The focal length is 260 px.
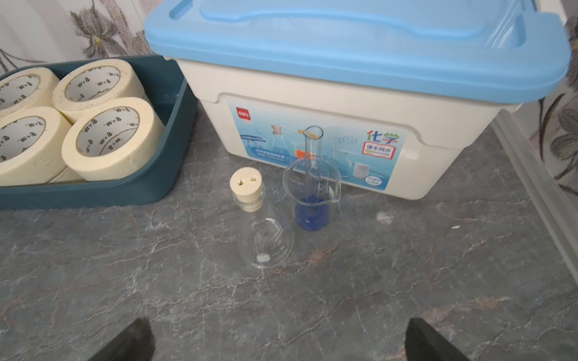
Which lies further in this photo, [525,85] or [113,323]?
[113,323]

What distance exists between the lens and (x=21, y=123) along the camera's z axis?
1.118 ft

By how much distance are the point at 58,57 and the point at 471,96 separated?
0.652 m

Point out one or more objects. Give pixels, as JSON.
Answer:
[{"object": "beaker", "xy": [312, 197]}, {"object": "stoppered flask", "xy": [259, 225]}]

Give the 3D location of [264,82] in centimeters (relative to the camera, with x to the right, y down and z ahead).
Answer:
(-2.2, -8.2, 23.2)

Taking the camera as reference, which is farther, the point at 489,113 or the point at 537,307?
the point at 537,307

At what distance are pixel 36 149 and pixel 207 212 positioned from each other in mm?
224

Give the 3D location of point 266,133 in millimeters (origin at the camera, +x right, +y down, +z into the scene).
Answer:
(-26, -50, 295)

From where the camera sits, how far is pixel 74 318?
26.7 centimetres

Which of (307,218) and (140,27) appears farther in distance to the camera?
(140,27)

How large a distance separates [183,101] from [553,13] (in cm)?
37.6

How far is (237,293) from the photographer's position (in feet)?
0.896

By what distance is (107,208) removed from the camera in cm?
34.5

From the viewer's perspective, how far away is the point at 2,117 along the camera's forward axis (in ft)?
1.144

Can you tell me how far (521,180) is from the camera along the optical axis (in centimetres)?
33.2

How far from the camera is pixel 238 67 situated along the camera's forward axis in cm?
22.9

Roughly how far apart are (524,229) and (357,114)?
0.235 metres

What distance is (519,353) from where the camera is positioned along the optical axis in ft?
0.766
